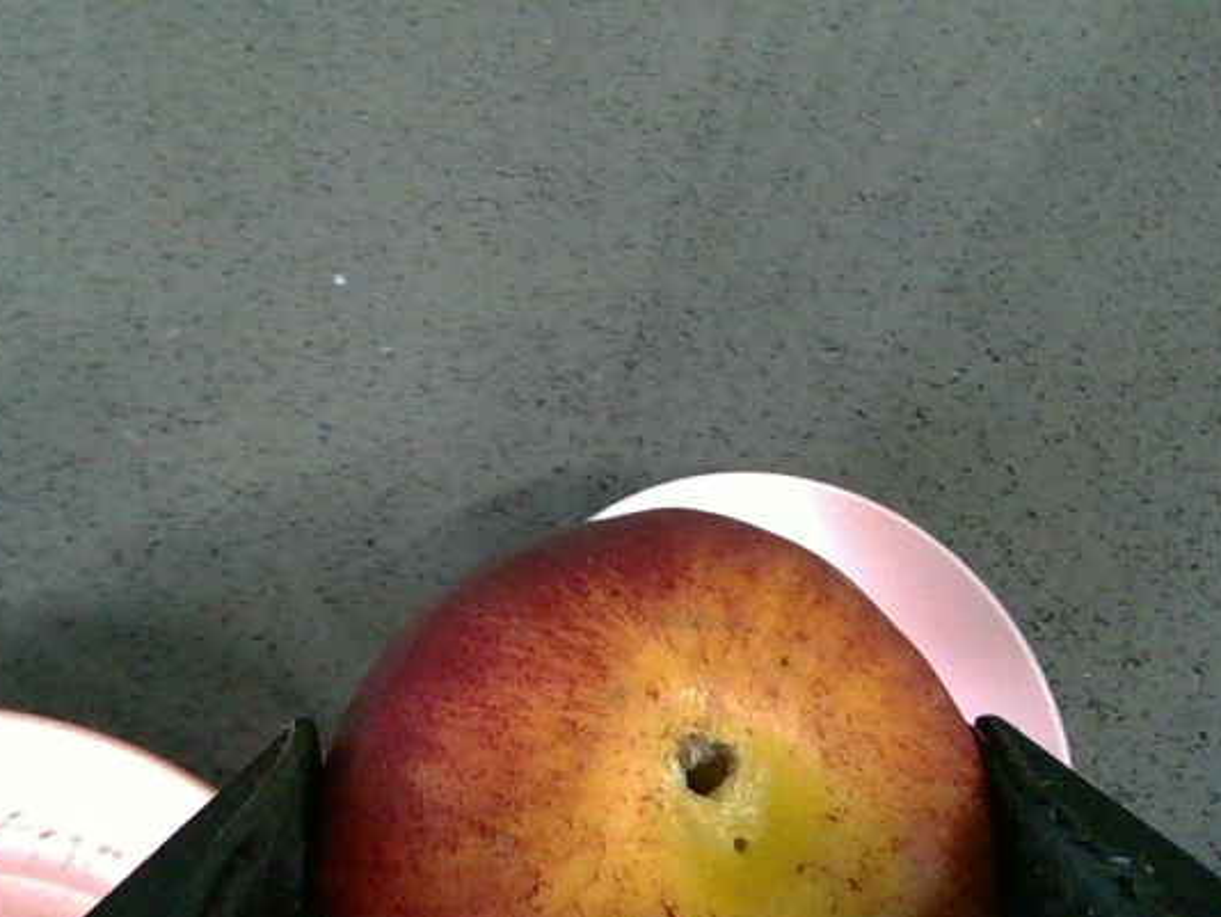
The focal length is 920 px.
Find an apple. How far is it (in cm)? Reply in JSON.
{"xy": [655, 817], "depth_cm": 8.0}
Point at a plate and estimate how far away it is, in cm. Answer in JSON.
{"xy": [908, 572], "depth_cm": 19.9}
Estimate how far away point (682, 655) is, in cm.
8.6
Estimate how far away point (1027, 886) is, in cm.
8.6
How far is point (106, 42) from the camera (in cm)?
29.2
